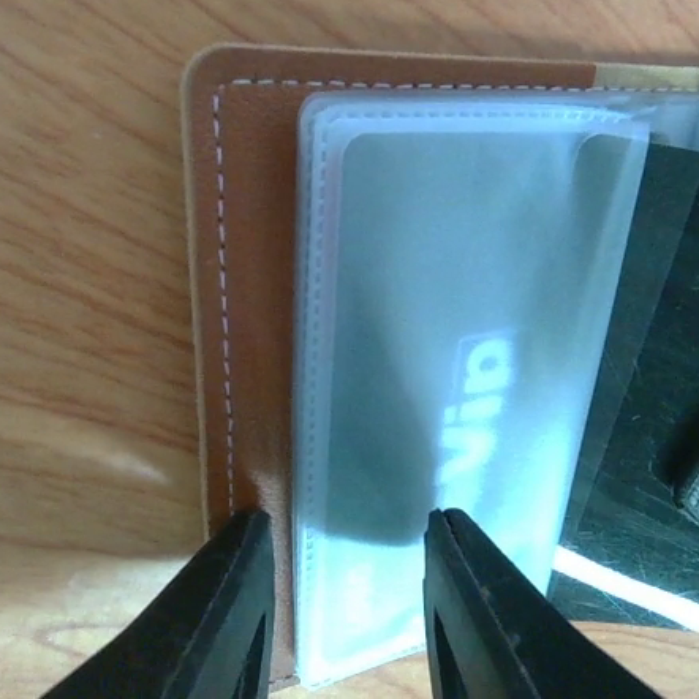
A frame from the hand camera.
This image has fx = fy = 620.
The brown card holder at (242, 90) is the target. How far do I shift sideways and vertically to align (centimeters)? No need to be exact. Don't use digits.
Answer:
Left by one centimetre; up by seven centimetres.
